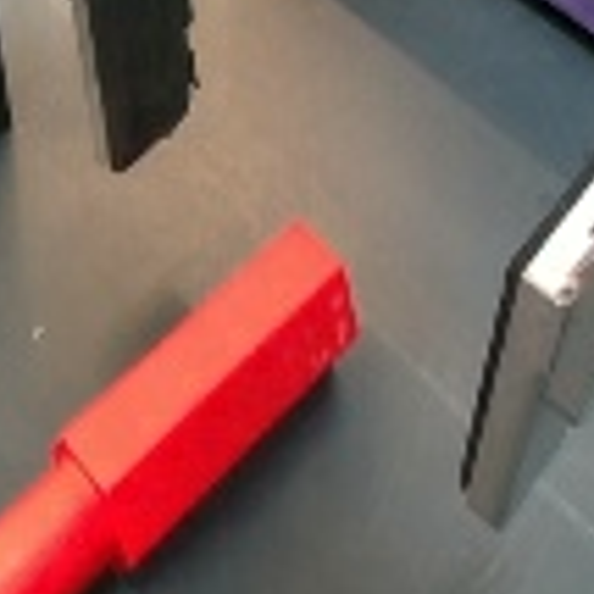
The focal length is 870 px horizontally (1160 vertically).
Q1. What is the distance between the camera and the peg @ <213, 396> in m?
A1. 0.142 m.

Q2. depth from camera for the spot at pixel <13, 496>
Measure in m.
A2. 0.151 m.

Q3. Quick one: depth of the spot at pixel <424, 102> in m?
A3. 0.215 m.

